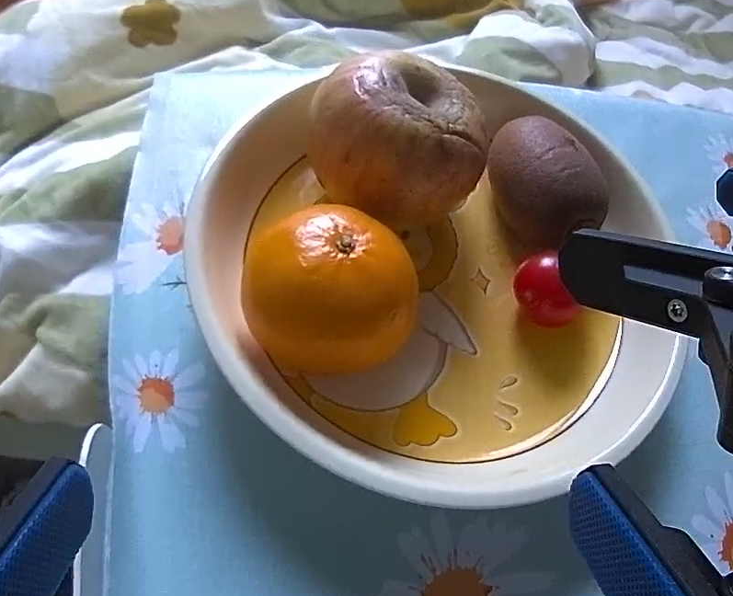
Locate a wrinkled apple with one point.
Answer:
(397,136)

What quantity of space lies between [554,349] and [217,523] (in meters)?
0.143

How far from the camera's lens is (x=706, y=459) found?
0.209 meters

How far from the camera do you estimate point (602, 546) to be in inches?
3.64

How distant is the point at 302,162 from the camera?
0.805ft

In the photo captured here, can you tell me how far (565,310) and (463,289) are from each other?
0.141 ft

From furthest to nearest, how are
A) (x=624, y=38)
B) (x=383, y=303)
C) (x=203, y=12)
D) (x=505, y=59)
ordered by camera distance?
(x=624, y=38) → (x=203, y=12) → (x=505, y=59) → (x=383, y=303)

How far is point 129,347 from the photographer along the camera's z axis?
201 millimetres

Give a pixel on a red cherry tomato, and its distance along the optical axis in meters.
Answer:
(542, 292), 0.203 meters

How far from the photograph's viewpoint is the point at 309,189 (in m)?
0.240

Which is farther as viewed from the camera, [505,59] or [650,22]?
[650,22]

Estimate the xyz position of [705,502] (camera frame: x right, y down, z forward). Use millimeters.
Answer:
(146, 86, 199)

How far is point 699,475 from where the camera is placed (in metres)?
0.206

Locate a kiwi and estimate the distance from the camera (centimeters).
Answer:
(544,182), 22.0 centimeters

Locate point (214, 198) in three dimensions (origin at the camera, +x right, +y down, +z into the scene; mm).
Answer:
(-56, -37, 204)

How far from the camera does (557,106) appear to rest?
0.820ft

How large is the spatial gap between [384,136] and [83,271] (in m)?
0.309

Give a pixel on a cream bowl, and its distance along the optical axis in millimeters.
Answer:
(650, 384), 190 millimeters

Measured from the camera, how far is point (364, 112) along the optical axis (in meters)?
0.186

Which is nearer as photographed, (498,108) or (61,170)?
(498,108)

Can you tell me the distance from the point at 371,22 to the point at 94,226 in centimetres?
41.1
